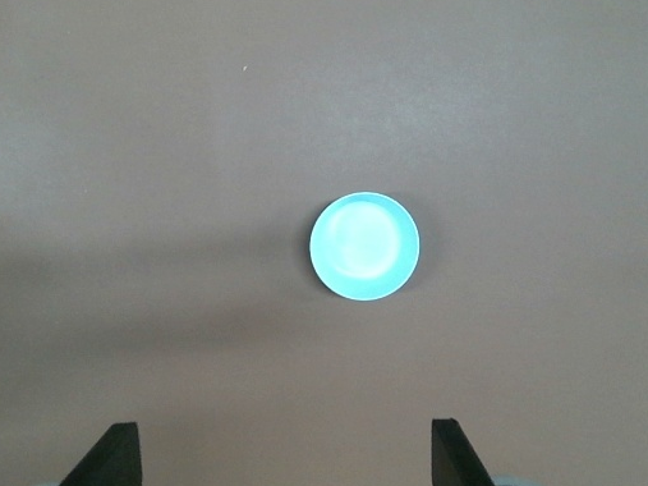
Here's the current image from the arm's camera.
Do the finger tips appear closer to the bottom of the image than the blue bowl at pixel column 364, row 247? yes
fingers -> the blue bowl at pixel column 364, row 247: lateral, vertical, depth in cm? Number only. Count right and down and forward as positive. (6.8, -1.3, 41.5)
